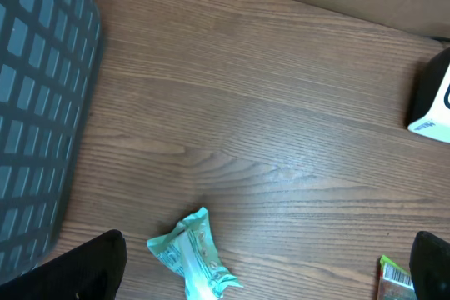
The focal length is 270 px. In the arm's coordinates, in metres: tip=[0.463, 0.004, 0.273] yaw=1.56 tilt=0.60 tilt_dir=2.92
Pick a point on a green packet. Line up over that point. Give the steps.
Green packet: at (184, 249)
Spot straight below the gripper: (233, 201)
Gap right in the image: about -0.056 m
Gap up in the image: about -0.053 m
Image right, in the arm's axes = (cos(yaw), sin(yaw)) = (cos(1.56), sin(1.56)) = (0.011, 1.000)
Image up, in the arm's axes = (-sin(yaw), cos(yaw)) = (-1.000, 0.011)
Move = gap right * image right + gap up * image up = -0.056 * (0.011, 1.000) + (-0.053) * (-1.000, 0.011) = (0.052, -0.057) m
New position = tip + move = (0.463, 0.004) + (0.052, -0.057) = (0.515, -0.053) m
Length of the move = sqrt(0.052^2 + (-0.057)^2) = 0.077 m
Lined up before moving (within 0.02 m)? 0.077 >= 0.02, so no
